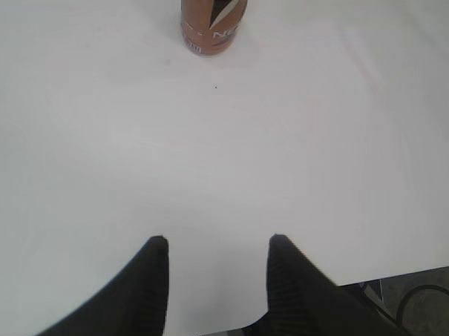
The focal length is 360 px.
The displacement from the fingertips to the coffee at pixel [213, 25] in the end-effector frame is 0.2 centimeters left, 7.2 centimeters up and 22.9 centimeters forward.
